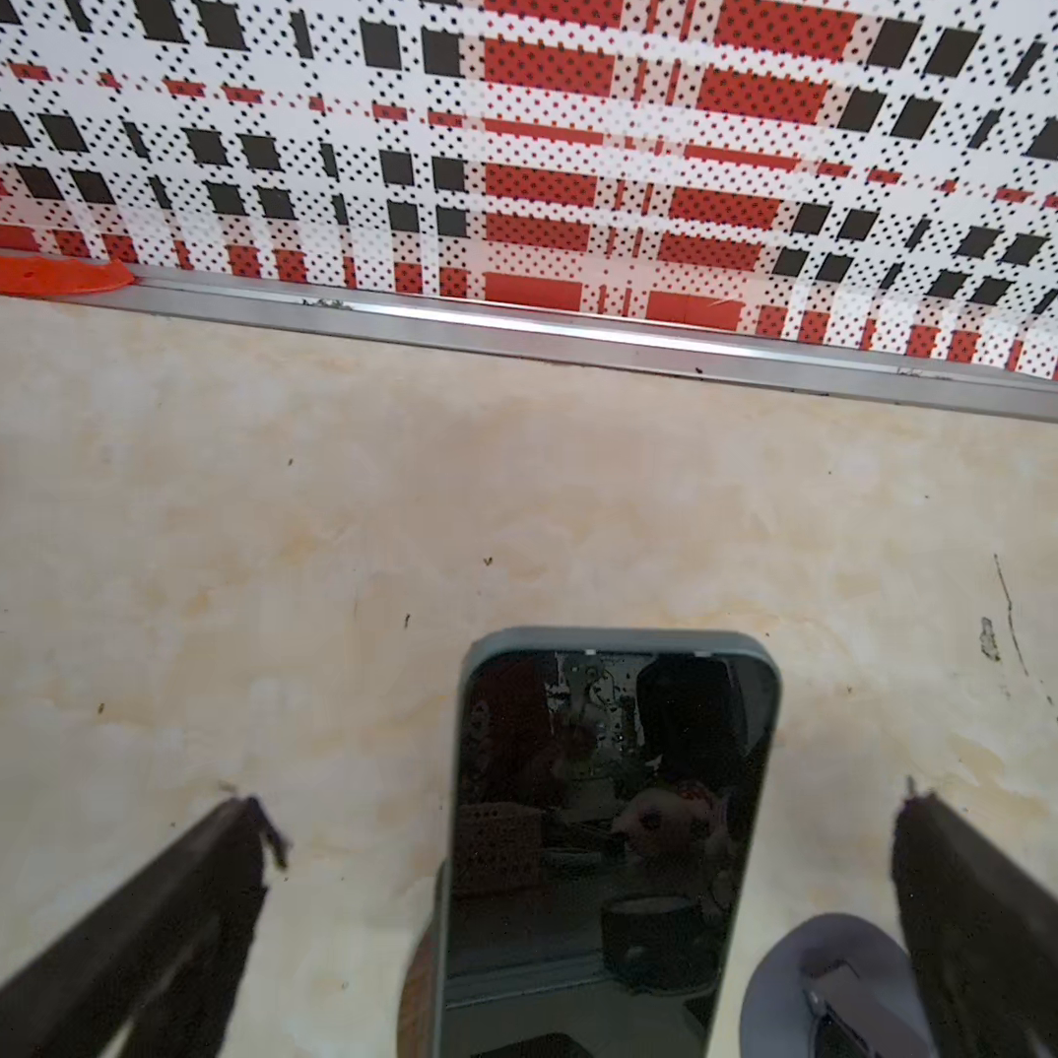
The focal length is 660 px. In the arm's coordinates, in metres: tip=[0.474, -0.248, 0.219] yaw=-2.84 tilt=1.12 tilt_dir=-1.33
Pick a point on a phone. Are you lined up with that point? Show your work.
Phone: pixel (613, 727)
Where the gripper would land if lowered straight down: (536, 892)
Offset right in the image ≈ 0.013 m
Offset up in the image ≈ 0.025 m
Image right, in the arm's axes = (cos(yaw), sin(yaw)) = (cos(-2.84), sin(-2.84)) = (-0.955, -0.297)
Image up, in the arm's axes = (-sin(yaw), cos(yaw)) = (0.297, -0.955)
Move = offset right × image right + offset up × image up = 0.013 × (-0.955, -0.297) + 0.025 × (0.297, -0.955) = (-0.005, -0.028) m
New position = tip + move = (0.474, -0.248) + (-0.005, -0.028) = (0.469, -0.276) m
Distance to move = √((-0.005)² + (-0.028)²) = 0.028 m
Lined up (within 0.02 m)? 0.028 ≥ 0.02, so no
